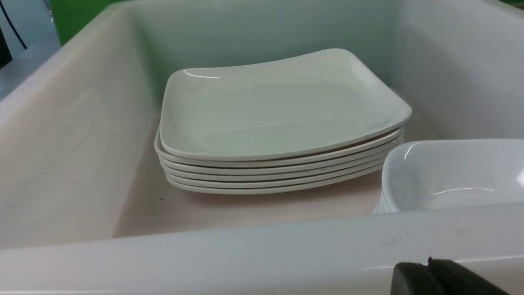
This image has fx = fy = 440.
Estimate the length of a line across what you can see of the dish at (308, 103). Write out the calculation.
Actual span ≈ 23.5 cm
Opposite edges: (160, 124), (392, 91)
Span in pixels = sqrt((392 - 160)^2 + (124 - 91)^2) = 234 px
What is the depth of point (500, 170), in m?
0.300
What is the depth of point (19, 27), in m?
0.919
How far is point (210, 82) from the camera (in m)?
0.538
